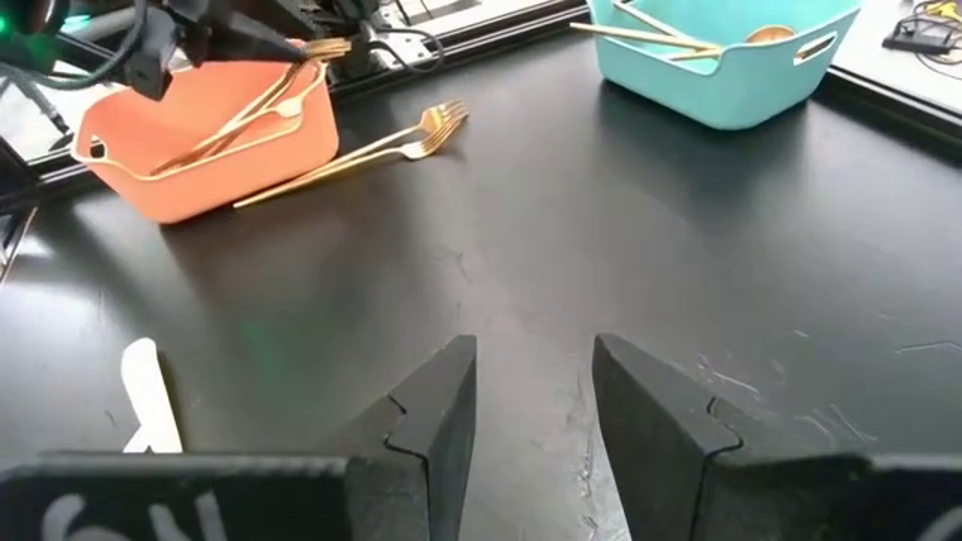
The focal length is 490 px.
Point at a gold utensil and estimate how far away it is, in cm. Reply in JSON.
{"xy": [609, 30], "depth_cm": 45.1}
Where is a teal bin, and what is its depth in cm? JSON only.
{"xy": [729, 90], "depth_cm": 38.1}
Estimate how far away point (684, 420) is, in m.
0.067
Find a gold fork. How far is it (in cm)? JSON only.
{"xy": [415, 151], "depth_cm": 45.9}
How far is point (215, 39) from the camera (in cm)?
36.1
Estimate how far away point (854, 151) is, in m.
0.377
